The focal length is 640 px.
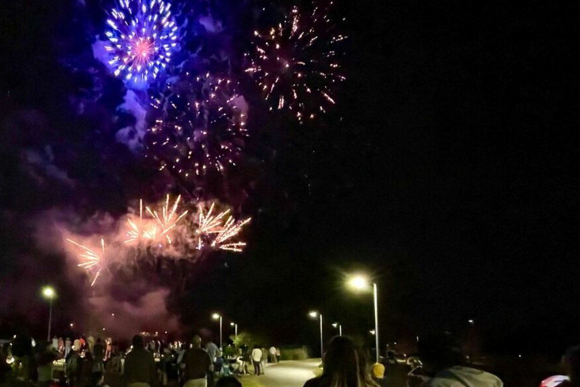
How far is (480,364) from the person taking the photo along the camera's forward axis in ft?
20.9

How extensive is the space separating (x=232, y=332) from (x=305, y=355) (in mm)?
12818

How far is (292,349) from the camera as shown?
50.4m

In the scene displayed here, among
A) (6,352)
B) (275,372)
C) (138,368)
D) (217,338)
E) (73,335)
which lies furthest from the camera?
(217,338)

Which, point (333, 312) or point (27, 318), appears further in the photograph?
point (333, 312)

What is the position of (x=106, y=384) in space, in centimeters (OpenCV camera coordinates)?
(-487, 506, 1670)

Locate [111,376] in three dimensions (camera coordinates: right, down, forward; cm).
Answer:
(-593, 611, 2100)

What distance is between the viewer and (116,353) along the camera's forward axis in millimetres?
26569

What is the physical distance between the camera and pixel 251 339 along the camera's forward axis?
4926cm

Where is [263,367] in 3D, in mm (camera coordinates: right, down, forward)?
(-1314, 8507, 30918)

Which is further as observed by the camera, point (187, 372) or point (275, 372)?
point (275, 372)

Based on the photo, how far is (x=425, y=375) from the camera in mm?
3853

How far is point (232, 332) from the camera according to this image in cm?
6137

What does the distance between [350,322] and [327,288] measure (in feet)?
20.9

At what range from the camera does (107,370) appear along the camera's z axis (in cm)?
2387

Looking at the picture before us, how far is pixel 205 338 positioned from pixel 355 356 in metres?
25.9

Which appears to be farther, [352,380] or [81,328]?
[81,328]

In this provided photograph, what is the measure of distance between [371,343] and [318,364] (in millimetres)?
14429

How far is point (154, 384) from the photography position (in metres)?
11.0

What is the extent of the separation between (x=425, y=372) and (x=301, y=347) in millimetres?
50807

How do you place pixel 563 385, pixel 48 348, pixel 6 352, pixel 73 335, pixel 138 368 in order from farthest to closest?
pixel 73 335 → pixel 6 352 → pixel 48 348 → pixel 138 368 → pixel 563 385

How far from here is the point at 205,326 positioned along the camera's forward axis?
59206 millimetres

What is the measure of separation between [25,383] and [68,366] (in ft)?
10.4
